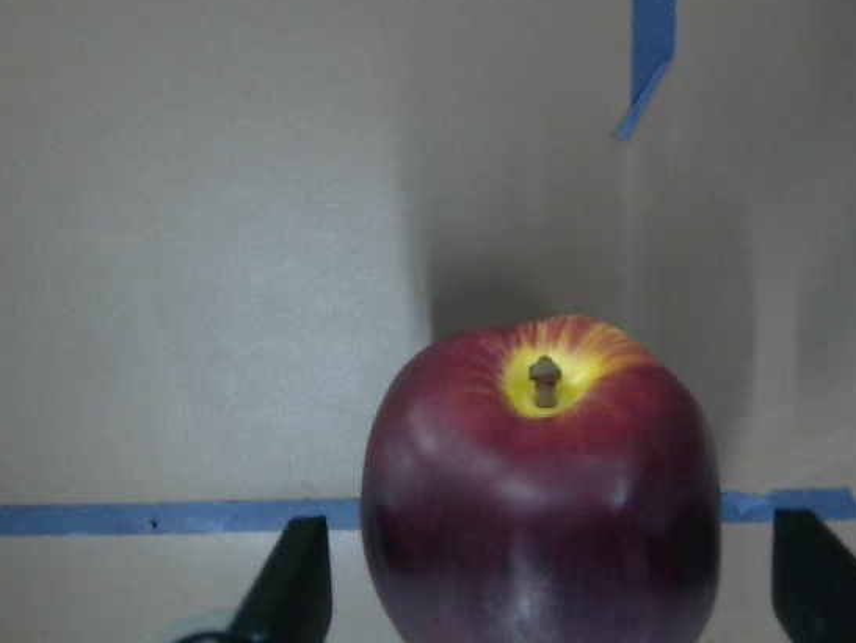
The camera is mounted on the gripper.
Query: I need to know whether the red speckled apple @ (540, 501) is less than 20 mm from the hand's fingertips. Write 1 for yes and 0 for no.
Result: 0
